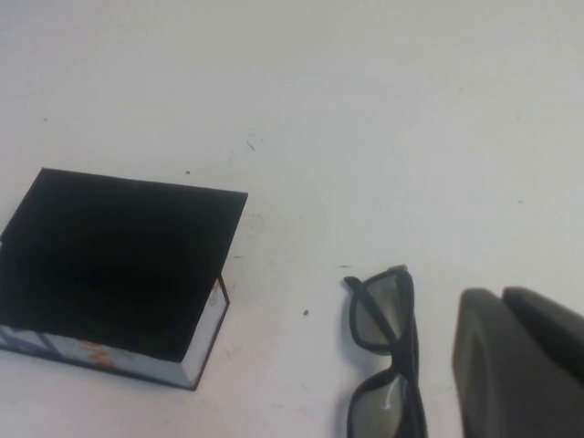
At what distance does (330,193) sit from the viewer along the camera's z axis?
0.450m

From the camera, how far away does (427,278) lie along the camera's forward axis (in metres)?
0.388

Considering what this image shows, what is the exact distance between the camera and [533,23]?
0.587 meters

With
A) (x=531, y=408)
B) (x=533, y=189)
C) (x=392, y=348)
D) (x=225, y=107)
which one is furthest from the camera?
(x=225, y=107)

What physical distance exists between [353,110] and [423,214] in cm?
14.3

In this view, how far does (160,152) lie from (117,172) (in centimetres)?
4.2

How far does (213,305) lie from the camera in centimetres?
35.8

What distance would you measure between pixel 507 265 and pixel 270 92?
0.283 m

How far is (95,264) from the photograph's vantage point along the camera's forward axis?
0.364 m

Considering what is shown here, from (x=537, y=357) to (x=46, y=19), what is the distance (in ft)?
2.411

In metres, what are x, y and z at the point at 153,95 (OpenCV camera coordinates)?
(-0.133, -0.132, 0.560)

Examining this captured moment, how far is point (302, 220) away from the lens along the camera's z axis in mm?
433

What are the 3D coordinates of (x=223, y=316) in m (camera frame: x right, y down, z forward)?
(-0.043, 0.064, 0.383)

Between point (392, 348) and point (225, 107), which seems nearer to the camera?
point (392, 348)

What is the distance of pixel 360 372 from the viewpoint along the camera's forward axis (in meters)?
0.346

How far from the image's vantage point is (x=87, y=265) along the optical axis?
364 millimetres

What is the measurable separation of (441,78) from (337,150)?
14.2cm

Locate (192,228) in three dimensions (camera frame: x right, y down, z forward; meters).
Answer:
(-0.064, 0.002, 0.379)

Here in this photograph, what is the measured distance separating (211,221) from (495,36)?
386 mm

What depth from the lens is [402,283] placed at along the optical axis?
36.3 centimetres

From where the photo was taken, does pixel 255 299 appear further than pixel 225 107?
No

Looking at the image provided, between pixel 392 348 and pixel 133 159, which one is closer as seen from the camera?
pixel 392 348

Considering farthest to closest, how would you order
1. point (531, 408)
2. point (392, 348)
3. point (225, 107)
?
point (225, 107)
point (392, 348)
point (531, 408)
